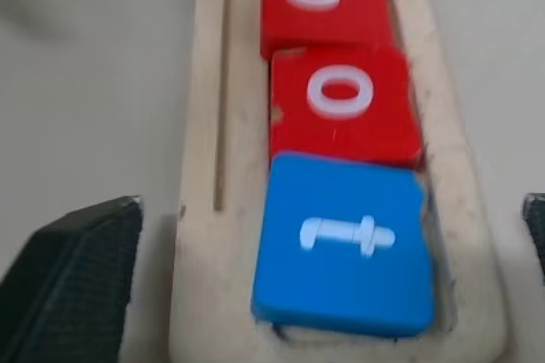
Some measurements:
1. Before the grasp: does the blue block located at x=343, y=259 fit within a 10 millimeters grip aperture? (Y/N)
N.
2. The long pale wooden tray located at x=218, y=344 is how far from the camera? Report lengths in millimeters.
95 millimeters.
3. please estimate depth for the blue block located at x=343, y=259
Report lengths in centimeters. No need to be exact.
9 centimeters.
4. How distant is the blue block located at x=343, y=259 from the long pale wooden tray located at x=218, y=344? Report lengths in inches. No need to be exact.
1 inch.
